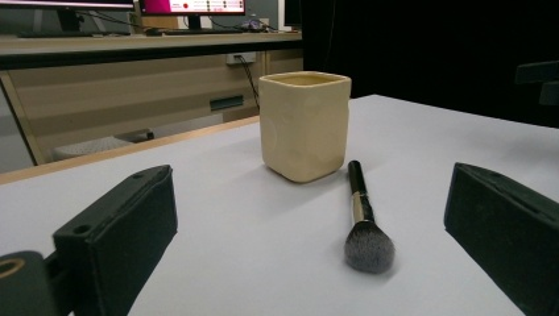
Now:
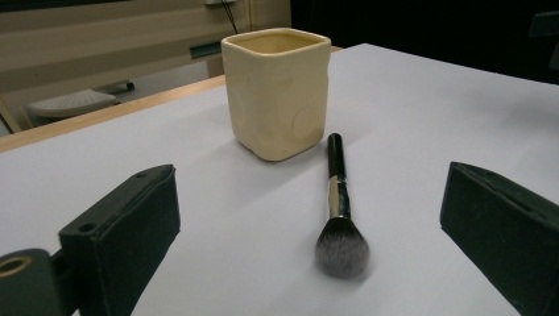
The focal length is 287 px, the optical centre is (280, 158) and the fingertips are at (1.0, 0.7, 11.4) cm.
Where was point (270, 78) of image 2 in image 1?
[302, 105]
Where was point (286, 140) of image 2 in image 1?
[312, 162]
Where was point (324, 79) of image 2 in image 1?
[346, 111]
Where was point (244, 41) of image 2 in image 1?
[277, 80]
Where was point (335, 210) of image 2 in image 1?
[360, 216]
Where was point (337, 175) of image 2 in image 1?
[359, 191]
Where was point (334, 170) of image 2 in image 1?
[356, 187]
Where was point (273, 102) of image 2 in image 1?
[303, 126]
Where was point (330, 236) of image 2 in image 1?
[358, 232]
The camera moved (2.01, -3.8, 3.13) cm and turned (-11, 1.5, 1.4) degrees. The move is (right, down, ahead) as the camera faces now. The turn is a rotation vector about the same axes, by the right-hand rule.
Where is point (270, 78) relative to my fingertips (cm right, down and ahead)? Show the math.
In image 1: (302, 105)
Lens distortion: small
Corrected for the turn = (302, 105) rotated by (11, -1.5, -1.4) degrees = (293, 45)
Parallax in y = 45 - 78 = -33 px
Pixels from centre = 45 - 158 = -113 px
Depth = (focal length * move down - pixels from centre * move ahead) / parallax = (287 * (-3.8) - (-113) * 3.13) / (-33) = (-1090.6 - (-353.69)) / (-33) = -736.91 / (-33) = 22.3 cm
Right of the camera = (x - centre x) * depth / focal length = (270 - 280) * 22.3 / 287 = -0.8 cm
Down from the camera = (y - centre y) * depth / focal length = (78 - 158) * 22.3 / 287 = -6.2 cm
Offset = (right, down, depth) - fingertips = (-0.8, -6.2, 22.3) - (1.0, 0.7, 11.4) = (-1.8, -6.9, 10.9) cm
Between the fingers? no
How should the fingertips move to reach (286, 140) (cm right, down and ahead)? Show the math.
In image 1: (312, 162)
Lens distortion: small
Corrected for the turn = (312, 162) rotated by (11, -1.5, -1.4) degrees = (304, 106)
Parallax in y = 106 - 140 = -34 px
Pixels from centre = 106 - 158 = -52 px
Depth = (focal length * move down - pixels from centre * move ahead) / parallax = (287 * (-3.8) - (-52) * 3.13) / (-34) = (-1090.6 - (-162.76)) / (-34) = -927.84 / (-34) = 27.3 cm
Right of the camera = (x - centre x) * depth / focal length = (286 - 280) * 27.3 / 287 = 0.6 cm
Down from the camera = (y - centre y) * depth / focal length = (140 - 158) * 27.3 / 287 = -1.7 cm
Offset = (right, down, depth) - fingertips = (0.6, -1.7, 27.3) - (1.0, 0.7, 11.4) = (-0.4, -2.4, 15.9) cm
Between the fingers? no
